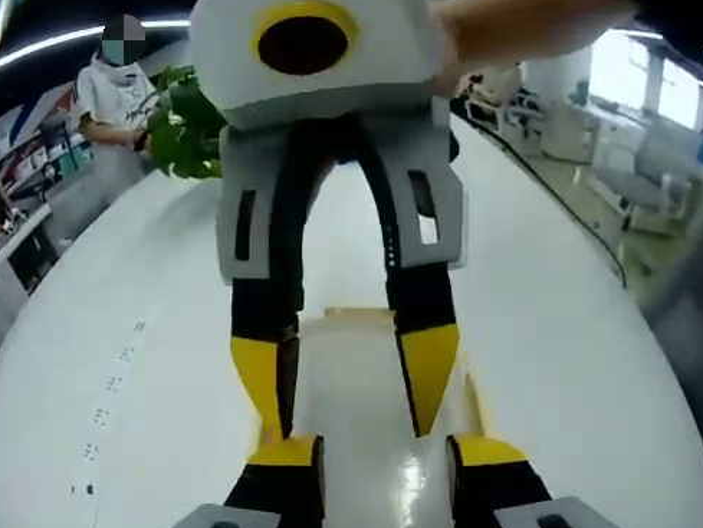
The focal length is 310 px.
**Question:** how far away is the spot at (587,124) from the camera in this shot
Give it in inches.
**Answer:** Maybe 92.7 inches.

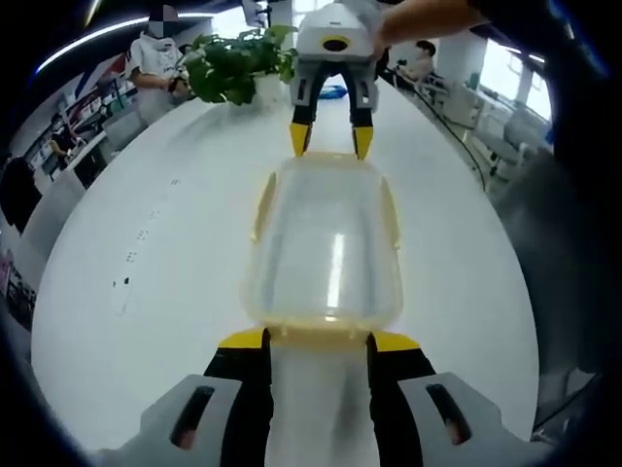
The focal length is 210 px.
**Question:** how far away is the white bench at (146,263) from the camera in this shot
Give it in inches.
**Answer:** Maybe 8.4 inches.

